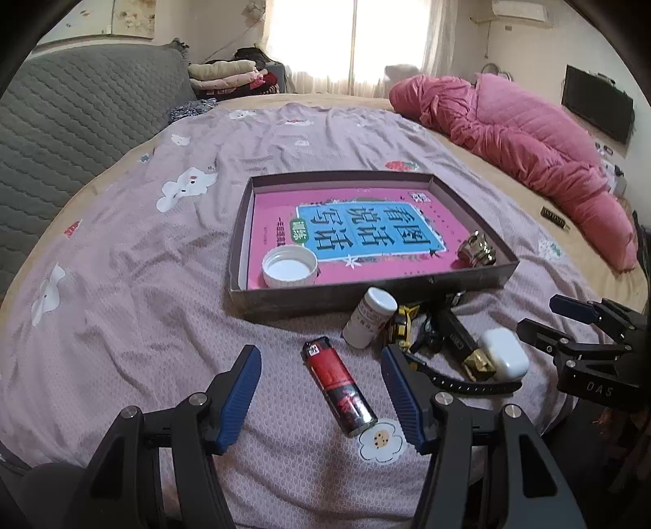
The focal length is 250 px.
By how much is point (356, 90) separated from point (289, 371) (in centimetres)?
296.3

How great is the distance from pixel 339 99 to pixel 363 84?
1.459m

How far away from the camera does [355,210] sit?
1.039 feet

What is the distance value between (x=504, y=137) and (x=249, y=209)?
2.712 ft

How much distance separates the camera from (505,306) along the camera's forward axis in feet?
0.731

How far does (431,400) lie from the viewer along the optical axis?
0.238 ft

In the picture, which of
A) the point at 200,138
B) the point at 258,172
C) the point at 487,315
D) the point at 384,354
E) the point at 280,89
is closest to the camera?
the point at 384,354

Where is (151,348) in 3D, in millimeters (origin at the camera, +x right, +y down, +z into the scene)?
(-151, 56, 177)

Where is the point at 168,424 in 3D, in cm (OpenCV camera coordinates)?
(-5.2, 4.7, 6.2)

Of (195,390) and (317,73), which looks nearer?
(195,390)

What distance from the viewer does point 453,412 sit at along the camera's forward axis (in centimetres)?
6.5

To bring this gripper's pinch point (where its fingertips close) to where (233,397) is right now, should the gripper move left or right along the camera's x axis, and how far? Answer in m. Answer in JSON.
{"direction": "left", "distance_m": 0.031}

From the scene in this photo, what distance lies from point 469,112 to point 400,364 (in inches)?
41.68

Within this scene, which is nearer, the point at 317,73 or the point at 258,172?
the point at 258,172

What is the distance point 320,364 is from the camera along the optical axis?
17.7 centimetres

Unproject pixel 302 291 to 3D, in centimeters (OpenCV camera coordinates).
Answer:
(-1.6, 0.5, 18.9)

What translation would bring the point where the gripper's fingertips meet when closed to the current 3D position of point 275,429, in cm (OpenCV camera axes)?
(-3.1, 6.1, 1.3)

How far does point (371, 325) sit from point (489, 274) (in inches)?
5.75

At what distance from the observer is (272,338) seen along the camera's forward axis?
189 millimetres

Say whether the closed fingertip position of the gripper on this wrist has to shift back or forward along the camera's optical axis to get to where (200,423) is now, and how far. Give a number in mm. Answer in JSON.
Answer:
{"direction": "back", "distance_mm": 66}

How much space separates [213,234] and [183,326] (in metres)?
0.127

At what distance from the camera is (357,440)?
144 millimetres

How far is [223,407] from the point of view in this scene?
0.071 metres

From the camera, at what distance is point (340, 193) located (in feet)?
1.151

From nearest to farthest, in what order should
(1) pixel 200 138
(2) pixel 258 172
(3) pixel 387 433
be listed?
(3) pixel 387 433 < (2) pixel 258 172 < (1) pixel 200 138

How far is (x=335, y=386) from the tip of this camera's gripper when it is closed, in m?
0.051

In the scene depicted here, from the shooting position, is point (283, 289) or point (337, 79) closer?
point (283, 289)
